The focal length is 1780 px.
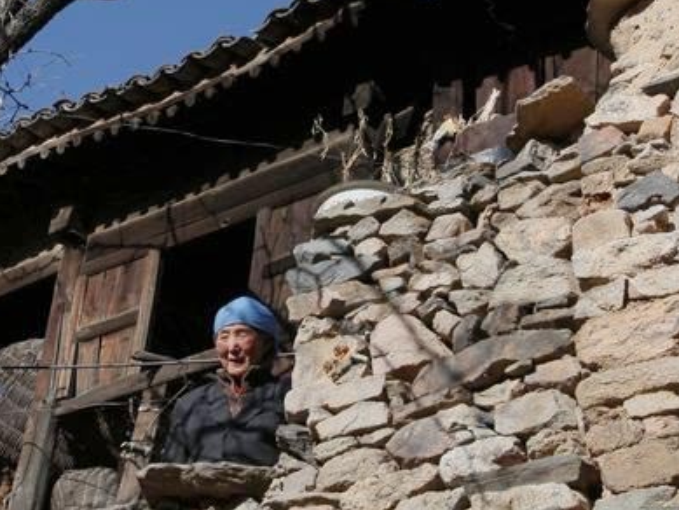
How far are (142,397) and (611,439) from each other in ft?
11.8

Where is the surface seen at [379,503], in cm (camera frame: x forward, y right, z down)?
(479, 11, 66)

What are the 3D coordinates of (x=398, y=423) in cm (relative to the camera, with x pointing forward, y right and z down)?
(494, 16, 46)

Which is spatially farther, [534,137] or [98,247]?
[98,247]

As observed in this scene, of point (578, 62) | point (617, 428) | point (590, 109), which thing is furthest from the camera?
point (578, 62)

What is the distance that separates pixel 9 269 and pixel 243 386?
10.8 feet

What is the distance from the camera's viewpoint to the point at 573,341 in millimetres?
4735

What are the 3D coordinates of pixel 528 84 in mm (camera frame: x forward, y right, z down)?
(7537, 788, -713)

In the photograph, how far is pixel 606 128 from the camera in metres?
5.17

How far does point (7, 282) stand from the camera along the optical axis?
29.7ft

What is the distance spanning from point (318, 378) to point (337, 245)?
1.58ft

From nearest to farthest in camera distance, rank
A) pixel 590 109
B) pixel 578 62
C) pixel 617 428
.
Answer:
pixel 617 428
pixel 590 109
pixel 578 62

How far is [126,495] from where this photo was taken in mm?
7436

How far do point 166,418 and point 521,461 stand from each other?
127 inches

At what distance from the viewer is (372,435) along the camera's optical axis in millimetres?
4964

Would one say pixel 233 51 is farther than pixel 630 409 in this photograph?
Yes

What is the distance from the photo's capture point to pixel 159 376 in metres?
7.63

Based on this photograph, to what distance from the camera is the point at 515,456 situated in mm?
4582

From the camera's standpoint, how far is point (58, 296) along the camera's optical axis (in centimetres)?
857

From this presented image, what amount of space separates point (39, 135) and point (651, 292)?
181 inches

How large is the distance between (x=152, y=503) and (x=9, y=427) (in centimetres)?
311

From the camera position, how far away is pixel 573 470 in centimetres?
442

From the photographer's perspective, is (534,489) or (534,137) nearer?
(534,489)
